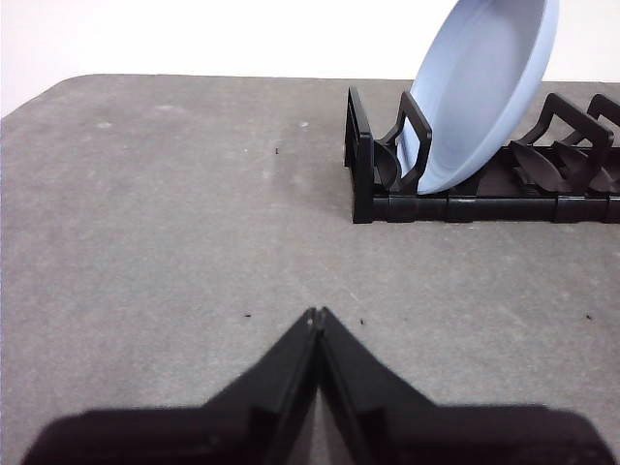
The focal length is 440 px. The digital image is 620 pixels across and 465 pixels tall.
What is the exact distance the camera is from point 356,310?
0.947ft

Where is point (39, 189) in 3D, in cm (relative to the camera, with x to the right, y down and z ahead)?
(-25.5, -4.0, 40.6)

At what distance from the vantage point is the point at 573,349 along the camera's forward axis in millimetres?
265

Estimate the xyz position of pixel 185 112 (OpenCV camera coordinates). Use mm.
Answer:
(-169, -155, 567)

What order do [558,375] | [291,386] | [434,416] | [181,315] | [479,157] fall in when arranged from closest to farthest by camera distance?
1. [434,416]
2. [291,386]
3. [558,375]
4. [181,315]
5. [479,157]

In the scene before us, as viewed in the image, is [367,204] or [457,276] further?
[367,204]

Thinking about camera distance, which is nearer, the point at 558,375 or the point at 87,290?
the point at 558,375

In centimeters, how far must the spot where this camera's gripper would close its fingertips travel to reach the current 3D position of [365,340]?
15.2

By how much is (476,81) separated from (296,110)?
0.864 feet

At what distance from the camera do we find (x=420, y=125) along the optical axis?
35.5cm

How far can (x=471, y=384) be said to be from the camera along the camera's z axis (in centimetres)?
24.4

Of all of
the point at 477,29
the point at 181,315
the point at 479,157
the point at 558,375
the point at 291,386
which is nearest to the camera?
the point at 291,386

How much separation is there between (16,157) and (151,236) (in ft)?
0.743

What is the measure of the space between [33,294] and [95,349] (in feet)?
0.247

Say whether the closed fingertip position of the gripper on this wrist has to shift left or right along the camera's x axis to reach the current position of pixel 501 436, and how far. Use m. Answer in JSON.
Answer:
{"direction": "right", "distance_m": 0.021}

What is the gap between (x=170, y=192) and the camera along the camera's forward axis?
0.406 metres

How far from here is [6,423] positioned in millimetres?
220

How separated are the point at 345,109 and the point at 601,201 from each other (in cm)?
32.7

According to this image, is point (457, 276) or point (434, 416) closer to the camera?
point (434, 416)

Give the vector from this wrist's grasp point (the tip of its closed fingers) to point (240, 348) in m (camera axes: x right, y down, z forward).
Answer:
(-0.046, 0.039, 0.138)

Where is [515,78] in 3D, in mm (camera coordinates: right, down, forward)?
(131, -102, 292)

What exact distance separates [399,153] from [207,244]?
211 mm

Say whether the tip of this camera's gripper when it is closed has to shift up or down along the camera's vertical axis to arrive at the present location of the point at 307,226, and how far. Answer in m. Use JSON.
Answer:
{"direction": "up", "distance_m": 0.035}

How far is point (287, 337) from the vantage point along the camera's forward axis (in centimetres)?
10.8

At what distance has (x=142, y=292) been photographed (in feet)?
0.979

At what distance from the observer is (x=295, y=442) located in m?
0.089

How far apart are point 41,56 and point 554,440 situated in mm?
829
